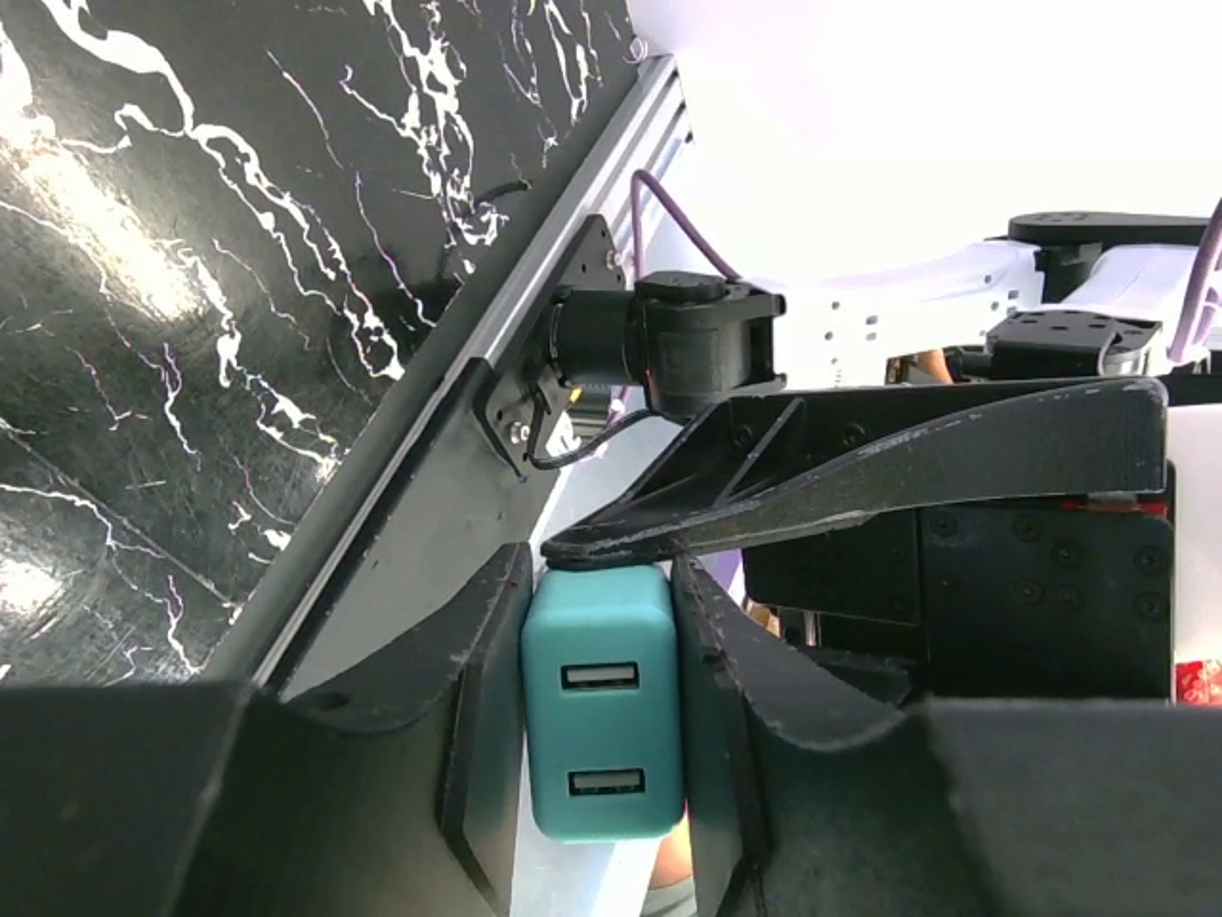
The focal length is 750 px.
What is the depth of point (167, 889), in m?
0.028
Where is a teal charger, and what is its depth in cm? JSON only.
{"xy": [600, 640], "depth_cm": 11.0}
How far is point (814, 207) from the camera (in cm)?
73.7
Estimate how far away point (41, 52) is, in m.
0.231
